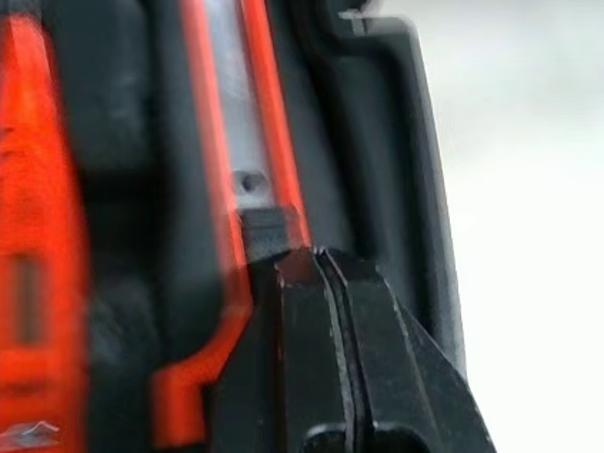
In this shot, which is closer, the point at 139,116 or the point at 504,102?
the point at 139,116

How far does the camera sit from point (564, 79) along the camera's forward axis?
0.429 ft

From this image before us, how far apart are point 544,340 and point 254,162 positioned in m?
0.067

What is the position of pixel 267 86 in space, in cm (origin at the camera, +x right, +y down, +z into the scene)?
(-0.7, -2.7, 10.7)

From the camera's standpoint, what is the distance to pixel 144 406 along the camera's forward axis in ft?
0.291

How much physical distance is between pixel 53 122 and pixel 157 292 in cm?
3.6

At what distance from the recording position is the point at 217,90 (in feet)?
0.344

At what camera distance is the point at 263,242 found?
99 millimetres

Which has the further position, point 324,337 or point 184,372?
point 184,372

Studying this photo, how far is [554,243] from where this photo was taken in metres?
0.118

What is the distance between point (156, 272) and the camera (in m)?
0.096

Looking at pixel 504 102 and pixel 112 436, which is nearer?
pixel 112 436

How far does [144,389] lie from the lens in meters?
0.090

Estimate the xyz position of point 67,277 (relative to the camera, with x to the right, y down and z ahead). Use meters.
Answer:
(-0.039, 0.009, 0.091)

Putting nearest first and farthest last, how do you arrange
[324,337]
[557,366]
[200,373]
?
[324,337] < [200,373] < [557,366]

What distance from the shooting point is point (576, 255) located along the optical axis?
118mm

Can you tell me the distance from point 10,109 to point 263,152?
0.046 meters

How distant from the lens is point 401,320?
0.072 metres

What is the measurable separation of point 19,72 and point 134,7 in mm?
25

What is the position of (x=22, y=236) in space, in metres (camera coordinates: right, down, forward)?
(-0.047, 0.002, 0.091)

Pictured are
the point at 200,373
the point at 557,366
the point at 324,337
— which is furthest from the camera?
the point at 557,366

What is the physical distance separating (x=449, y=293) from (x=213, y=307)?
0.133ft
